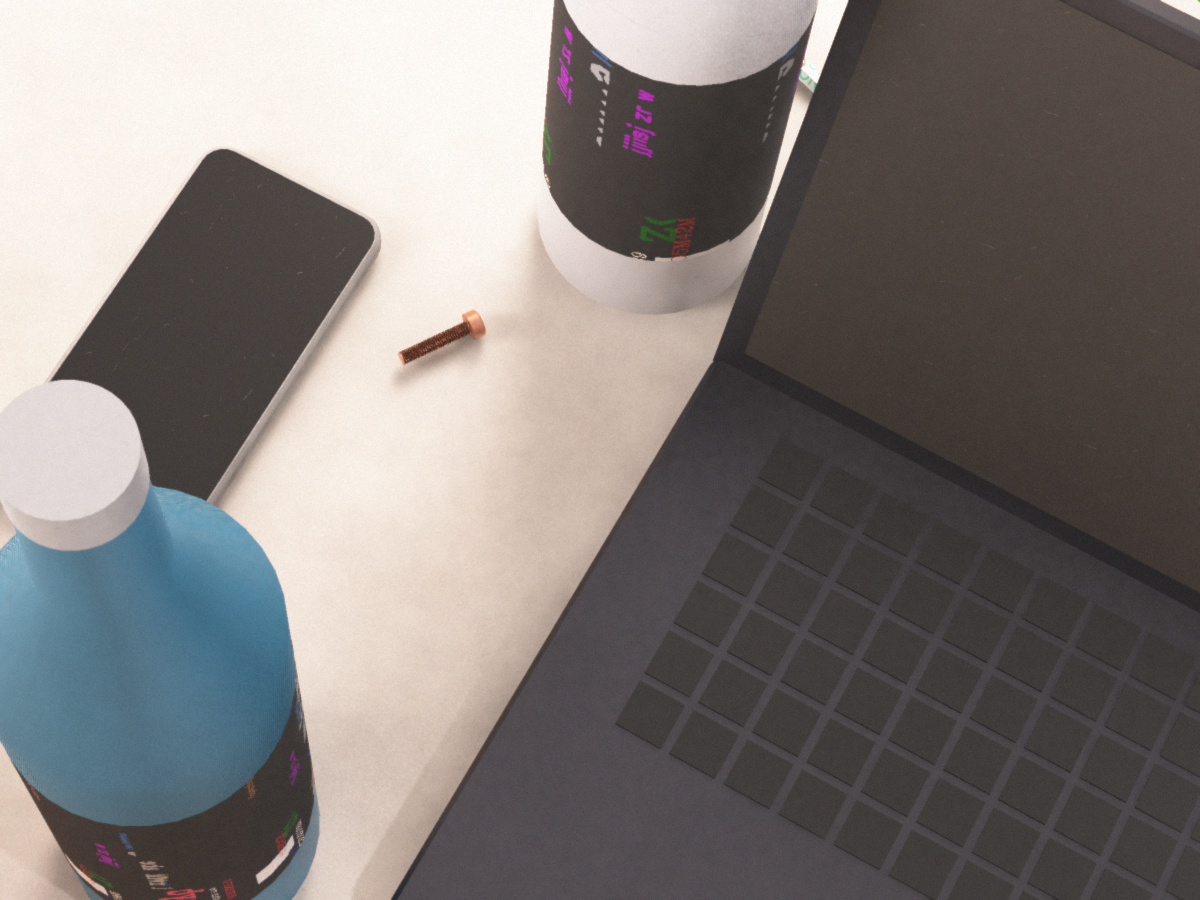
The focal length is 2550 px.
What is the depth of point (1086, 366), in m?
0.765
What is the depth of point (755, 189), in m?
0.800
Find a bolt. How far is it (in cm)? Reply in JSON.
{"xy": [446, 337], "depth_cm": 84.1}
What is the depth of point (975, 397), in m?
0.795
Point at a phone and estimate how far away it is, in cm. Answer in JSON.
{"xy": [221, 314], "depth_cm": 83.7}
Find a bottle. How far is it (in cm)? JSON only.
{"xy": [145, 667], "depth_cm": 56.8}
